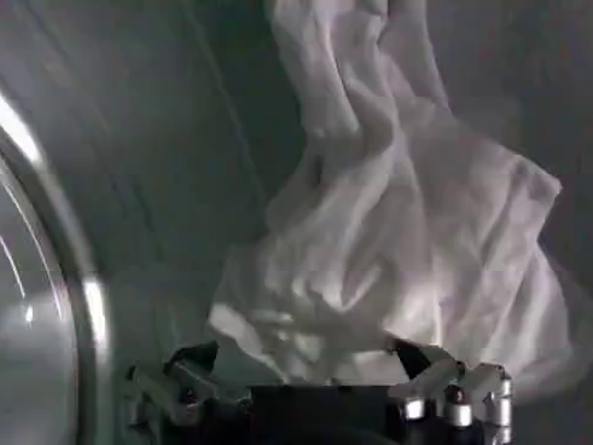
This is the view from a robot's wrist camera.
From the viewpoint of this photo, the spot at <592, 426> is 270 mm away.
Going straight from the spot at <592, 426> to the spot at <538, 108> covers 212 mm.
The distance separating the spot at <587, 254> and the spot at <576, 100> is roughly 98 mm.
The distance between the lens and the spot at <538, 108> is 254 mm.
